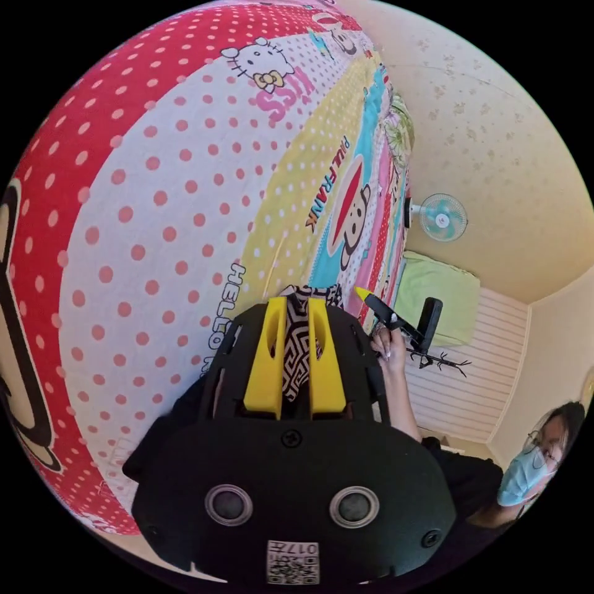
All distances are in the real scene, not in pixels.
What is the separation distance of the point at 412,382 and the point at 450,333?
0.699 m

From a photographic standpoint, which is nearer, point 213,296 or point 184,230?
point 184,230

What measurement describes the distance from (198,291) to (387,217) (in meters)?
0.576

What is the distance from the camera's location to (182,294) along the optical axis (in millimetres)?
80

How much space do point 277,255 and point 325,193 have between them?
9.8cm

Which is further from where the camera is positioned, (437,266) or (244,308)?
(437,266)

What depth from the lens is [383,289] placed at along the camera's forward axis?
67.7 centimetres

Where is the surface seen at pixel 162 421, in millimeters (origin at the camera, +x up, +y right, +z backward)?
(-75, -87, -75)

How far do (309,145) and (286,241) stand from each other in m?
0.096

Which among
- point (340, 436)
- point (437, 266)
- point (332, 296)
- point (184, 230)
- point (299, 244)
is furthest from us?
point (437, 266)

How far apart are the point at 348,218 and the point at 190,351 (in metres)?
0.253

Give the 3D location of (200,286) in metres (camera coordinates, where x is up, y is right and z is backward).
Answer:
(0.010, -0.055, -0.088)

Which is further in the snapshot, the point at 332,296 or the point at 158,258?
the point at 332,296

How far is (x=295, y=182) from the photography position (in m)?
0.127

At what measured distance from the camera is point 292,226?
0.142 meters

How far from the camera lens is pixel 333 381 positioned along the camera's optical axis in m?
0.071

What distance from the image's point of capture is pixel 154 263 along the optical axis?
63 mm

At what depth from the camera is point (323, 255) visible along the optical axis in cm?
20.5

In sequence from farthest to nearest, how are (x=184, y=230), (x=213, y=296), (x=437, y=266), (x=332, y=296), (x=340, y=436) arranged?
(x=437, y=266), (x=332, y=296), (x=213, y=296), (x=184, y=230), (x=340, y=436)

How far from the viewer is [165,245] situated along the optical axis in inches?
2.58

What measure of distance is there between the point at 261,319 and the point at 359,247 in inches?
10.92

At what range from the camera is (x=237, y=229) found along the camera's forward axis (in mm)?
99

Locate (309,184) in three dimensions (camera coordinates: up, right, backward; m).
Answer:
(0.112, 0.009, -0.142)
